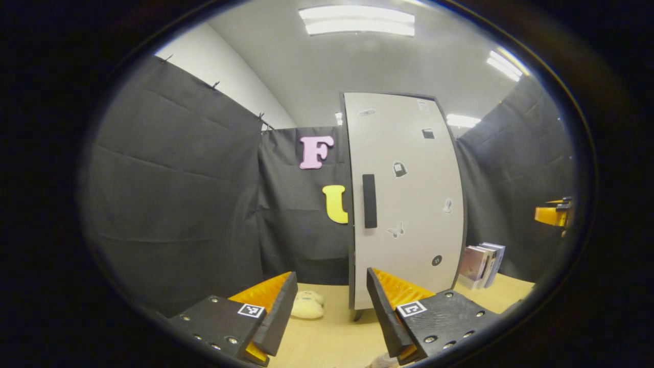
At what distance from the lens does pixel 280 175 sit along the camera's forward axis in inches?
45.78

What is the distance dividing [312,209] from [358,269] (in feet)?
2.264

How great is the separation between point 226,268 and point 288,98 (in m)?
2.862

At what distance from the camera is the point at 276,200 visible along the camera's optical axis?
3.495ft

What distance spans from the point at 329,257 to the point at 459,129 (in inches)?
139.92

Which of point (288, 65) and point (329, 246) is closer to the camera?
point (329, 246)

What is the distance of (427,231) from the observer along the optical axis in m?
0.393

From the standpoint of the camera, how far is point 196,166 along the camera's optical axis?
0.646m

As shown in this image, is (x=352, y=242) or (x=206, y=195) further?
(x=206, y=195)

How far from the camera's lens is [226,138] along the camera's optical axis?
0.874m

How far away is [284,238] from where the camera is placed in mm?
979

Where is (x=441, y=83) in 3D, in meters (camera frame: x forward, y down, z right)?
(1.565, -1.828, 1.803)

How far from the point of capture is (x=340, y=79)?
78.36 inches

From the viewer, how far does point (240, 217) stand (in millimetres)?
903

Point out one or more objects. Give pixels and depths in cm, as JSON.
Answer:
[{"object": "black vertical handle", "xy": [369, 201], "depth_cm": 40.8}]

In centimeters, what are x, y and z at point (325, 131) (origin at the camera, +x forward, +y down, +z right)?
(135.8, -54.4, -1.2)

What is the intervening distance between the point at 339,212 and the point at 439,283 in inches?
31.44

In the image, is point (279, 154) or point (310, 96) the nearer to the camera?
point (279, 154)
